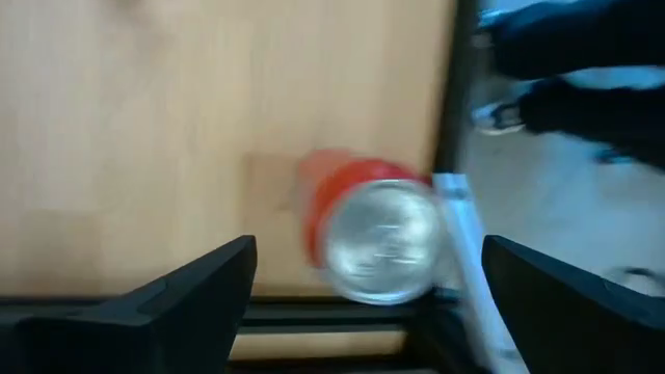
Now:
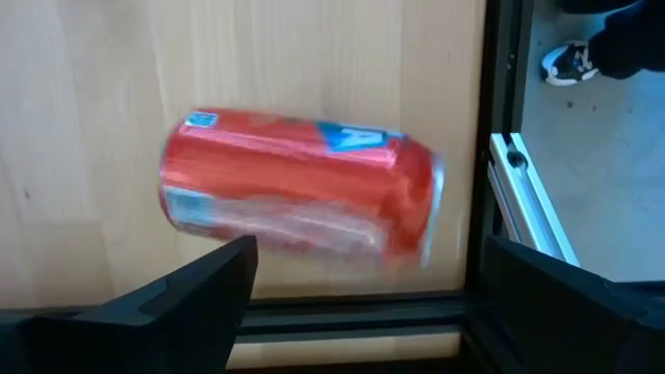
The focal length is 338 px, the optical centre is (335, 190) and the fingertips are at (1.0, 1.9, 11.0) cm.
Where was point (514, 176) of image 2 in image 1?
[460, 207]
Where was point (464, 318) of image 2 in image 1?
[412, 318]
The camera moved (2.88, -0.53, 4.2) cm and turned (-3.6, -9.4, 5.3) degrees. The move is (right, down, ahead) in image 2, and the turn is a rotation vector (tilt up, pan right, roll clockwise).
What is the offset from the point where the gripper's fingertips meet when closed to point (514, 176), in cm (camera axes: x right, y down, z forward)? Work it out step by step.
Match in image 1: (460, 207)
Lens distortion: small, but the point shifts too little to triangulate reliably
Depth: about 19.9 cm
Right of the camera: about 10.7 cm
Down from the camera: about -0.9 cm
Offset = (right, down, depth) - fingertips = (10.7, -0.9, 19.9) - (1.0, 1.9, 11.0) = (9.7, -2.8, 8.9) cm
Would closing now pinch that exact spot? no
